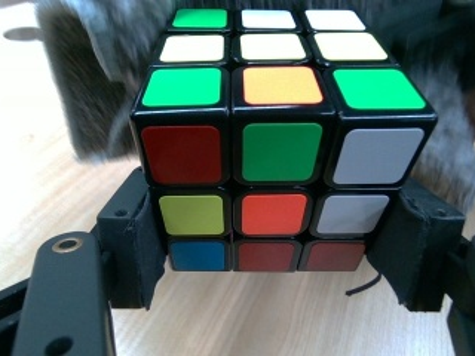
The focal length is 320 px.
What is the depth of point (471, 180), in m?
0.133
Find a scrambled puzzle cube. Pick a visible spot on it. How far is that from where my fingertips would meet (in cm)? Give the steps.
Where the fingertips would meet: at (257, 199), depth ≈ 11.4 cm
Scrambled puzzle cube: at (275, 141), depth ≈ 6.8 cm
Ahead = object depth - fingertip depth = 6.8 - 11.4 = -4.6 cm
Right of the fingertips ≈ 0.0 cm
Down from the fingertips ≈ -1.5 cm
Distance = sqrt(ahead^2 + right^2 + down^2) = sqrt((-4.6)^2 + 0.0^2 + (-1.5)^2) = 4.8 cm
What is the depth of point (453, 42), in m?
0.113
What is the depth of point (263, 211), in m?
0.082
